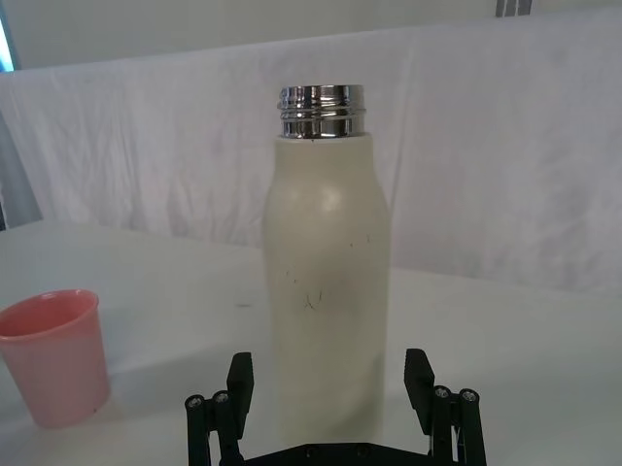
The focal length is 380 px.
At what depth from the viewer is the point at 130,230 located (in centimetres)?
79.4

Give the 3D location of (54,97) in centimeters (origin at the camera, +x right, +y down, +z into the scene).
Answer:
(-52.8, -28.7, 76.7)

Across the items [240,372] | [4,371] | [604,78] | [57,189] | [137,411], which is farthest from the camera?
[57,189]

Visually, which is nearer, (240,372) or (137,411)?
(240,372)

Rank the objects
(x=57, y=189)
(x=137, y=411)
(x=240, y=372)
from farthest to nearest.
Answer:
(x=57, y=189) > (x=137, y=411) > (x=240, y=372)

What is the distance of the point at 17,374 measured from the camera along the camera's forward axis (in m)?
0.26

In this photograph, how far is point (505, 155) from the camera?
0.47 meters

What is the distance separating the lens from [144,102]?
0.68 m

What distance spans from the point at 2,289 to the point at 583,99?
762mm

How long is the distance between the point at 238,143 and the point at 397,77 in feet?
0.89

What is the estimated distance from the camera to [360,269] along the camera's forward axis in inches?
6.48

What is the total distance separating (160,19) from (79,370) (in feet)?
2.81

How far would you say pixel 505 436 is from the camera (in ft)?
0.82

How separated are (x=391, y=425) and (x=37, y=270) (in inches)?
22.50

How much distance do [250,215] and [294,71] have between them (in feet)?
0.80

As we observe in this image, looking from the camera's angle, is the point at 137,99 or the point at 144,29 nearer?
the point at 137,99

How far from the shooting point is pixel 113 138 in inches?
29.06

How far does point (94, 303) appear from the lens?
28.3cm

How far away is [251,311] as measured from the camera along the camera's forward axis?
0.43 meters

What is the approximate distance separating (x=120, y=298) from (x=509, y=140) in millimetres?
518

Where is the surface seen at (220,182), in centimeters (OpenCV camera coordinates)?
(-16.6, -10.0, 66.8)

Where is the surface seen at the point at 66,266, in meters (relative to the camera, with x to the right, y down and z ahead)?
(-0.382, 0.042, 0.583)

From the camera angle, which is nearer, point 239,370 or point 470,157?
point 239,370
